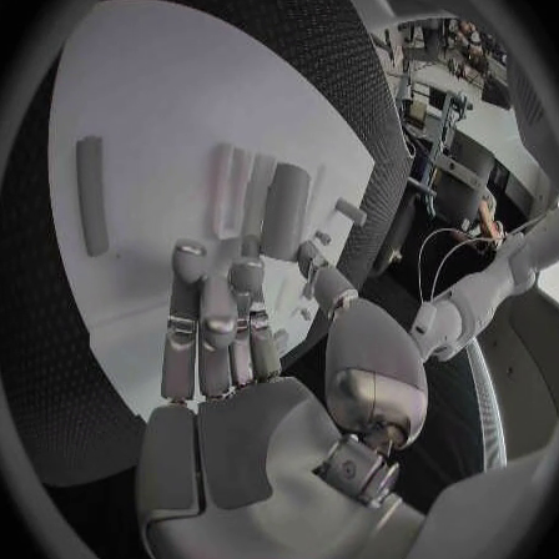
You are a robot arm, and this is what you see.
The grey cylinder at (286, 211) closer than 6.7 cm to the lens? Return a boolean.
false
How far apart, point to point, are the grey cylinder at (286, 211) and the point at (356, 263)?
The 3D distance between the grey cylinder at (286, 211) and the point at (356, 263) comes to 41.0 cm.
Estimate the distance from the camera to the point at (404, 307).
Seen from the camera, the point at (404, 307) lies at a depth of 180.6 cm.
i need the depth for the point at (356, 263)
The camera sees the point at (356, 263) at a depth of 46.3 cm.
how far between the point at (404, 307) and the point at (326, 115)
As the crow flies, the point at (404, 307) to the point at (326, 115) is 234.9 cm.
